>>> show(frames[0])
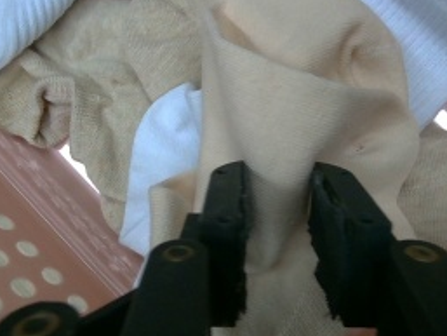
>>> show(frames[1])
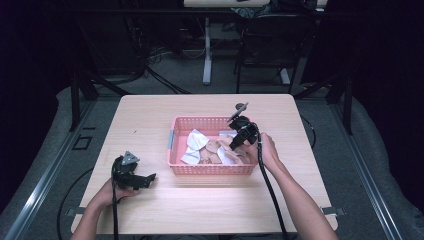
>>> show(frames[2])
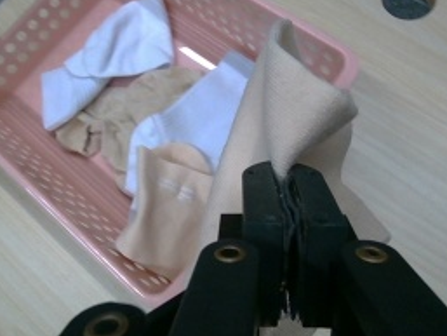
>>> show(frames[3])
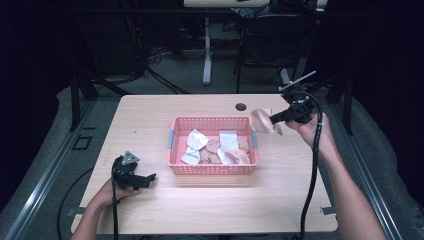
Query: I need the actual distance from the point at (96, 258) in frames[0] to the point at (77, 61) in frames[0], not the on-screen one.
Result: Somewhere around 8.6 cm.
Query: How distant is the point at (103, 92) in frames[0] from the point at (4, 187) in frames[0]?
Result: Looks like 6.3 cm.
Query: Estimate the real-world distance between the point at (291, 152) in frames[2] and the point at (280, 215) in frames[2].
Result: Around 3.6 cm.
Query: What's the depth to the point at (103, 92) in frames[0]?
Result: Looks like 16.0 cm.
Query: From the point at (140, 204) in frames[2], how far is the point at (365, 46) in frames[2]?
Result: approx 24.5 cm
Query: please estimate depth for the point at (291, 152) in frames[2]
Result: 11.3 cm from the camera.
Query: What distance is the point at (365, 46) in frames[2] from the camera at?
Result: Estimated at 34.0 cm.
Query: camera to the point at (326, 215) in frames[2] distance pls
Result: Approximately 7.9 cm.
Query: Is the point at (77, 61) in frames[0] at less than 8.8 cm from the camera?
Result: No.
